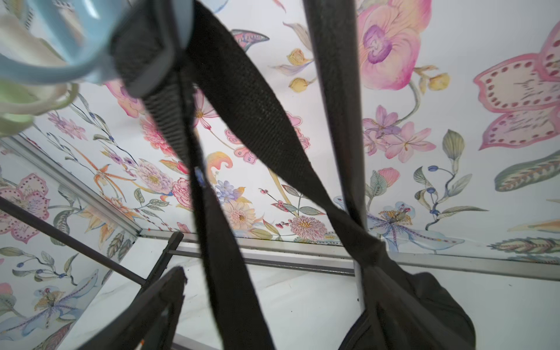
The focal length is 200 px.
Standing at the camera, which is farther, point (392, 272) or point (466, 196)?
point (466, 196)

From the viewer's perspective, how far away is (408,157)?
11.42 inches

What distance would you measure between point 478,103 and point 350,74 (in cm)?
25.8

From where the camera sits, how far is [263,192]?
0.439m

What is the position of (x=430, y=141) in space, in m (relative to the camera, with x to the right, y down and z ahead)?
(0.213, -0.033, 0.264)

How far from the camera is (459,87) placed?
0.214 meters

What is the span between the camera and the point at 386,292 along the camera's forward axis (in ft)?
0.258

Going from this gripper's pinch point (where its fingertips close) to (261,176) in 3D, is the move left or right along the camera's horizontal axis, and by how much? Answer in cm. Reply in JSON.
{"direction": "left", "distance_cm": 2.5}

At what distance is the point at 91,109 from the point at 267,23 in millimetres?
417

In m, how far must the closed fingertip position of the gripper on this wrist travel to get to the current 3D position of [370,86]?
0.236

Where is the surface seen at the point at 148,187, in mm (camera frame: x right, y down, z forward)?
(-358, 53, 562)

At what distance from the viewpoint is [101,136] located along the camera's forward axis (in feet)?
1.509

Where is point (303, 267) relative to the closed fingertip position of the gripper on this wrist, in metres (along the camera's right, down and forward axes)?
(0.068, 0.161, 0.348)

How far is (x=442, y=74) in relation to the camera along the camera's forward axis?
0.694 feet

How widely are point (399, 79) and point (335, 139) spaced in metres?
0.206

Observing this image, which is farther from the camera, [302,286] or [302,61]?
[302,286]

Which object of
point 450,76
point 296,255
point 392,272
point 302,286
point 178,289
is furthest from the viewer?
point 296,255

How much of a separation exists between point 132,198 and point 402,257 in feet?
2.516

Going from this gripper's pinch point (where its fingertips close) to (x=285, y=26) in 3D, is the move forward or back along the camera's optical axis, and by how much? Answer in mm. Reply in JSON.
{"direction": "forward", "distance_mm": 128}

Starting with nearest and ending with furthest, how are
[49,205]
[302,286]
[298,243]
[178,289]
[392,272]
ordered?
[178,289], [392,272], [302,286], [298,243], [49,205]

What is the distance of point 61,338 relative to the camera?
0.604m

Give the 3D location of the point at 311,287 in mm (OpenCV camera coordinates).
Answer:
(79, 236, 412)

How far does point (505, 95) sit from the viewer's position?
207 mm

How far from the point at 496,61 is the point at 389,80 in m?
0.092

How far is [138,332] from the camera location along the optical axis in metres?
0.066

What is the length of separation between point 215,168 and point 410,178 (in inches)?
14.38

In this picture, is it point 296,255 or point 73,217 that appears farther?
point 73,217
